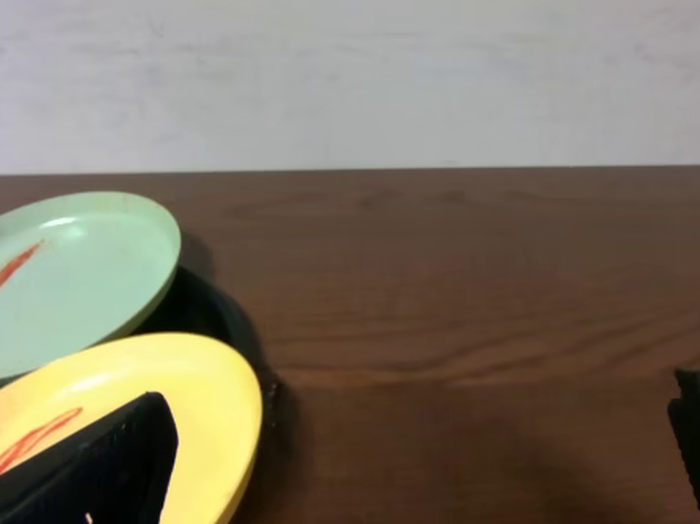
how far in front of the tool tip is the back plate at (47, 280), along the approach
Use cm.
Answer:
27.1
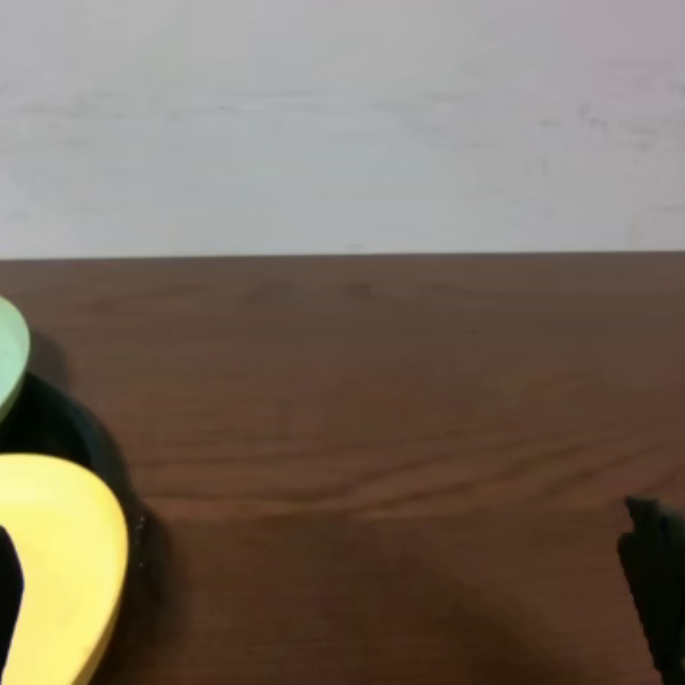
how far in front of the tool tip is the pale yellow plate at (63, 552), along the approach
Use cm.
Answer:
14.3
